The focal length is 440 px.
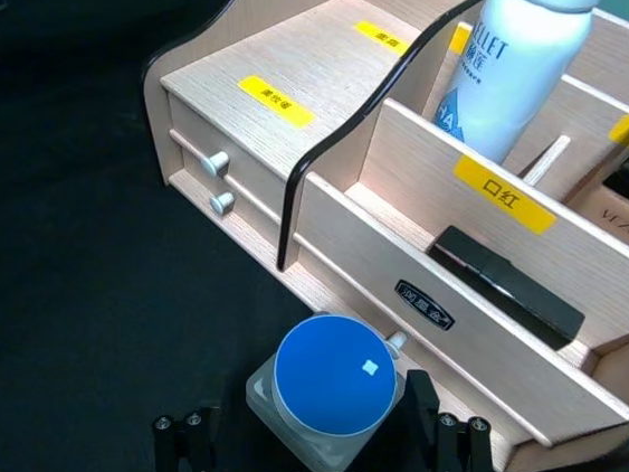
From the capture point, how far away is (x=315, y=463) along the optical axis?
0.195 m

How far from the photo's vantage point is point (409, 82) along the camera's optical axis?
9.33 inches

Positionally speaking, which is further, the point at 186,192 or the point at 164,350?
the point at 186,192

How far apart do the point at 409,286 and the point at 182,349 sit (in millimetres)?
129

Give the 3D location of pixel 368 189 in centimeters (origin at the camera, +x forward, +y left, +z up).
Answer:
(27.0, -3.2, 2.8)

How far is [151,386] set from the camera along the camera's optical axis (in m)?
0.227

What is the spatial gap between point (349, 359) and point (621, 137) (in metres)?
0.168

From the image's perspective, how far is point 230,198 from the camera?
27.7 centimetres

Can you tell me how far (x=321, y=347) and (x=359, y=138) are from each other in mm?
109

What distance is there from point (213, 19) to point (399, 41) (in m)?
0.124

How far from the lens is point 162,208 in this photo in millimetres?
293

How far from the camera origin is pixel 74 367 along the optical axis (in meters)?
0.227

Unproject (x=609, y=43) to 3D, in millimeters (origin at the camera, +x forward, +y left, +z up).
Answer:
(245, -159, 104)

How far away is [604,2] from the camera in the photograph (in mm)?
372

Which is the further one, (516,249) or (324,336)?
(516,249)

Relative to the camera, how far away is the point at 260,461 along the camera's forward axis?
21.5 centimetres

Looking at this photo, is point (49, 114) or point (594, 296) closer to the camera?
point (594, 296)
